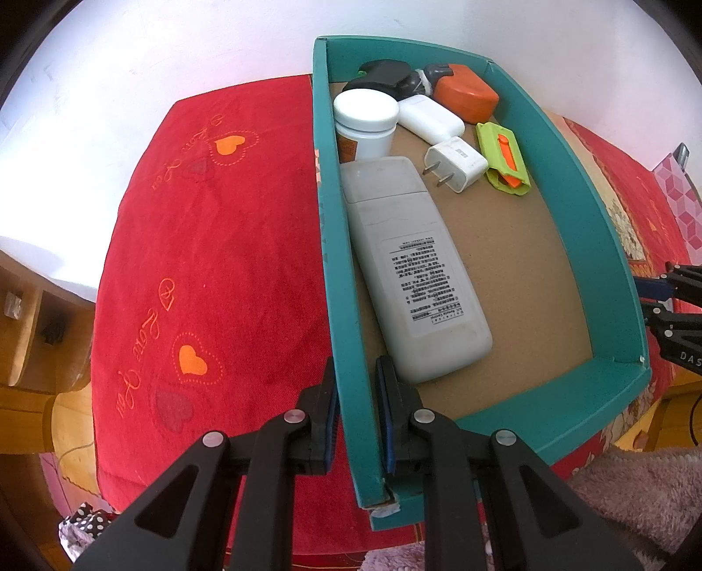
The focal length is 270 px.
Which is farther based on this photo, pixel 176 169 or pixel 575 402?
pixel 176 169

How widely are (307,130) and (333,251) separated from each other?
0.157m

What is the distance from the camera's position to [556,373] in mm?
145

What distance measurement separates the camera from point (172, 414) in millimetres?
135

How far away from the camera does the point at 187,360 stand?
145 millimetres

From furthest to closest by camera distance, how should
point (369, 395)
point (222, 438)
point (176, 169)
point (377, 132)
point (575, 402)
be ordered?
point (176, 169) > point (377, 132) > point (575, 402) > point (369, 395) > point (222, 438)

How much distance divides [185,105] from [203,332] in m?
0.273

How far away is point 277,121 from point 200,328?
0.187 m

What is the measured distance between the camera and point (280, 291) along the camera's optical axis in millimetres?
160

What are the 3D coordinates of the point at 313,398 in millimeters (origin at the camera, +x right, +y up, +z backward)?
(-15, -37, -91)

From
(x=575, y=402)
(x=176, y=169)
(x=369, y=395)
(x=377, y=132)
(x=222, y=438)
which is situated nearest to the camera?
(x=222, y=438)

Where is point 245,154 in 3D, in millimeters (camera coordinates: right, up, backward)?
(-91, 115, -188)

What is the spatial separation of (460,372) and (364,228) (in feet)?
0.323

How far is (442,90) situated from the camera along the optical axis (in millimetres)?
185

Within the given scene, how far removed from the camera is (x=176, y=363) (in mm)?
144

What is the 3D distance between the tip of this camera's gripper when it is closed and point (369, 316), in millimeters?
30

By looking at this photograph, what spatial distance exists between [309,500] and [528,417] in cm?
13.5

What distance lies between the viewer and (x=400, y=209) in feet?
0.495

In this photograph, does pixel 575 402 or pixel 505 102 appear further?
pixel 505 102

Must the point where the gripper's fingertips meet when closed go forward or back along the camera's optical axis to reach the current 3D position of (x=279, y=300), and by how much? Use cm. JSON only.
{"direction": "forward", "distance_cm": 2.8}

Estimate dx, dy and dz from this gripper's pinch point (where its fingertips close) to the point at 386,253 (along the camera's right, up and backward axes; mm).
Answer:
(17, 56, -12)

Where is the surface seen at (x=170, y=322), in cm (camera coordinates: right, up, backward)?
(-12.5, -1.9, -15.0)

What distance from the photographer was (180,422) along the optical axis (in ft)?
0.440

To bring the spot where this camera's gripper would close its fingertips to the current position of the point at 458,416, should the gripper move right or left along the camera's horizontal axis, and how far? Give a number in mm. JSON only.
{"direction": "right", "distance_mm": 59}

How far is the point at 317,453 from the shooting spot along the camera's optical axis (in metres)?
0.067

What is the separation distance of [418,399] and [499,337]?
0.091 m

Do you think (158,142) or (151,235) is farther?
(158,142)
